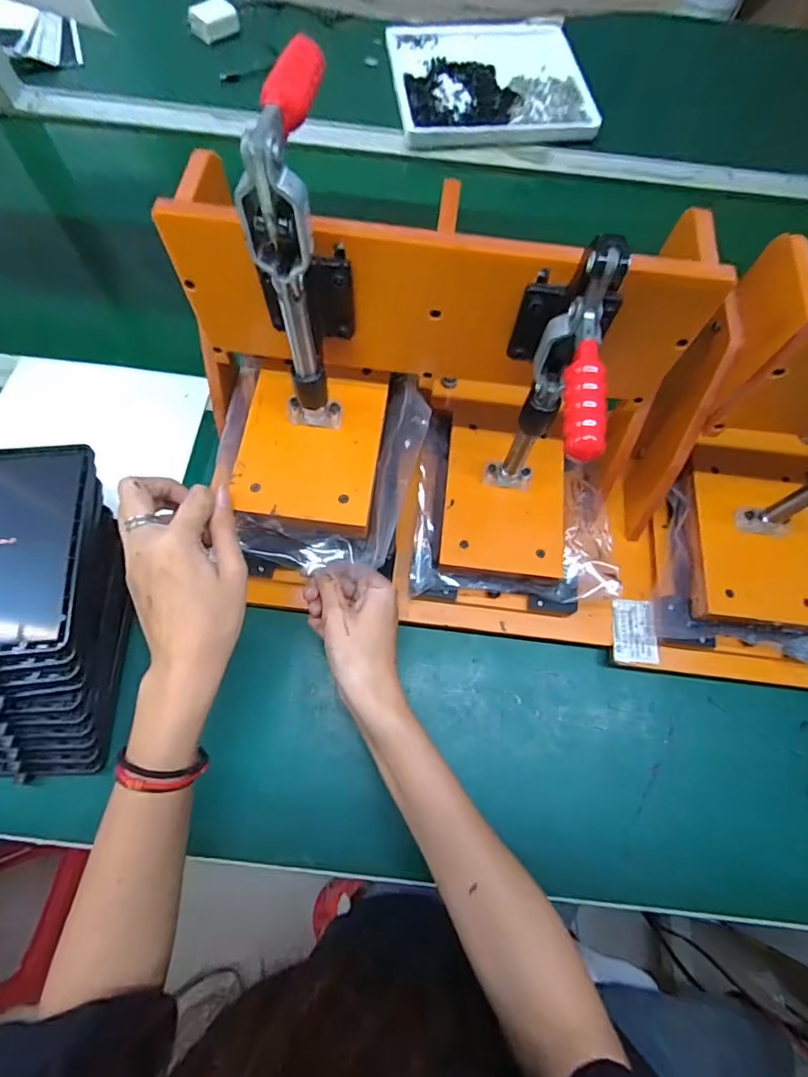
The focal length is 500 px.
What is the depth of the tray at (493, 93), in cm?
73.5
